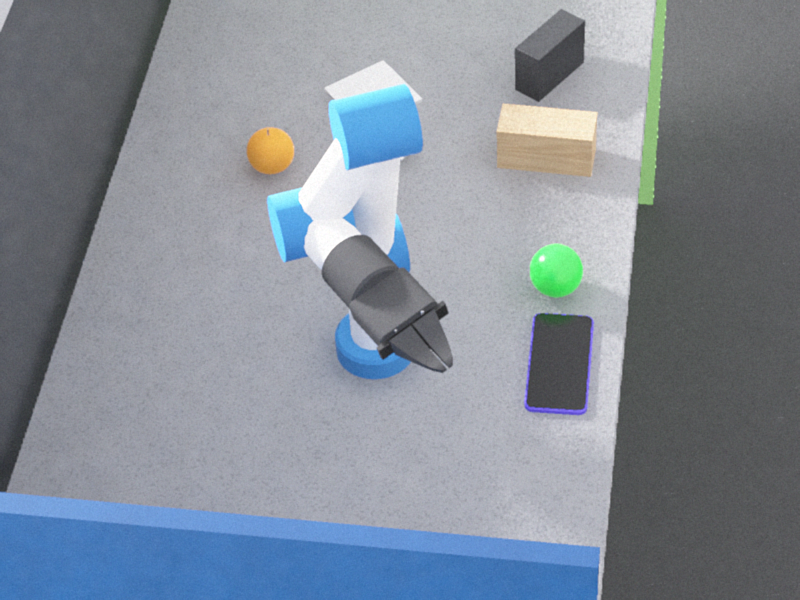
How far away does the ball located at (556, 270) sit from the point where this was shot?
A. 1.65 metres
B. 0.69 metres
C. 1.07 metres
D. 2.56 metres
D
The phone located at (559, 364) is how far from the camera?
A. 2.52 metres
B. 1.30 metres
A
Compute the depth of the box located at (549, 55) in camera coordinates.
A. 2.81 metres
B. 4.54 metres
C. 1.07 metres
D. 1.73 metres
A
How distant is the block located at (546, 140) from the ball located at (556, 270)?
A. 0.46 metres
B. 0.17 metres
C. 0.23 metres
D. 0.33 metres
C
What's the range from the camera to pixel (118, 424)?
A. 1.47 metres
B. 2.50 metres
B
Can you estimate how far the phone located at (559, 364) is from the box located at (549, 55)?
A. 0.50 metres
B. 0.25 metres
C. 0.13 metres
D. 0.06 metres
A
the depth at the block located at (546, 140)?
A. 4.14 metres
B. 1.78 metres
C. 2.71 metres
C
For pixel (44, 387) and pixel (397, 333), which is farther from the camera?
A. pixel (44, 387)
B. pixel (397, 333)
A
